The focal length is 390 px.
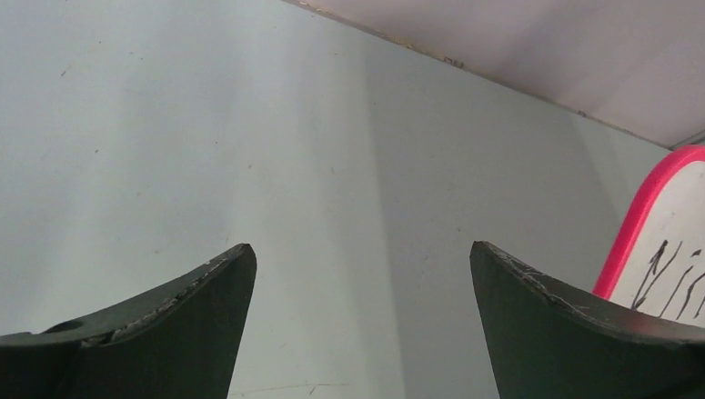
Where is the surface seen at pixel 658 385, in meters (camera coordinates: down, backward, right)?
(0.027, -0.054, 0.044)

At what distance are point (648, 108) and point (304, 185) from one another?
0.652 m

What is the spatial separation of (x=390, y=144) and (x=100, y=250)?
278mm

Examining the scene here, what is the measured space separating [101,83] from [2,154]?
8.7cm

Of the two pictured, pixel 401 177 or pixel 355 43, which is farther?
pixel 355 43

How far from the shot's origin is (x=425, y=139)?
449mm

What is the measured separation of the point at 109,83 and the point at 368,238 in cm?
24.8

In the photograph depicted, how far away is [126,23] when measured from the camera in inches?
13.83

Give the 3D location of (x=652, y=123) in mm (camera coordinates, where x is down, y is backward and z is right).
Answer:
(-139, -688, 548)

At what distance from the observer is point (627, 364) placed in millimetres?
59

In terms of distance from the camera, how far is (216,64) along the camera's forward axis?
373 mm

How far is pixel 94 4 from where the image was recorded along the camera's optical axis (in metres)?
0.346

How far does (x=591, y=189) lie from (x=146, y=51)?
57.9 centimetres

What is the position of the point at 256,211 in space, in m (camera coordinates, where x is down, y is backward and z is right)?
(0.010, -0.320, -0.078)

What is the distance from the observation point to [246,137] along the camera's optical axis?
349 mm

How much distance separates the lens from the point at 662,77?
0.595 m

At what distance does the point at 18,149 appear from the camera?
0.268 meters

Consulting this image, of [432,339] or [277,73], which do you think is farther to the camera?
[277,73]

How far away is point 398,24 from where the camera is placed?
1.697 ft

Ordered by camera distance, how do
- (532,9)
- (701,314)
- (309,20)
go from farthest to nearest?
(532,9), (309,20), (701,314)

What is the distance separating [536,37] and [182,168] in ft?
1.612

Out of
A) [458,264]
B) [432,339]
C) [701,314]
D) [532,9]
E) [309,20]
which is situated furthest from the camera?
[532,9]

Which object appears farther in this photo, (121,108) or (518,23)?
(518,23)
